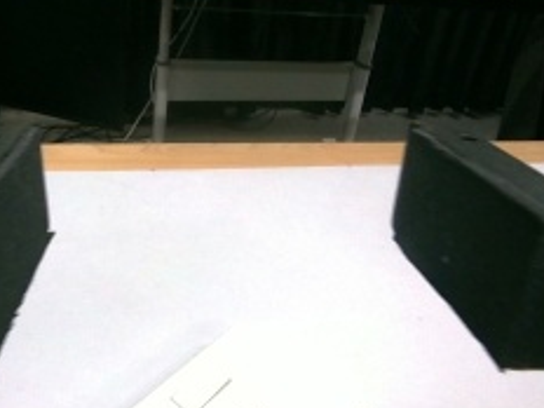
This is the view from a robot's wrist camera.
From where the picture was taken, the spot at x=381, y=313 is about 1.2 feet away.
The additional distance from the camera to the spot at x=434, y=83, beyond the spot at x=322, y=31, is 1.7 feet.
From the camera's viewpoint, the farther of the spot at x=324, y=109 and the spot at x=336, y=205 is the spot at x=324, y=109.
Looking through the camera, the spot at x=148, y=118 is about 6.5 feet away.
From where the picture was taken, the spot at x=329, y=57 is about 7.2 feet away.
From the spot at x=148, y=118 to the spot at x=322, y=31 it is 2.6 feet.
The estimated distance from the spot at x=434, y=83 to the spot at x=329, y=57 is 2.3 feet.
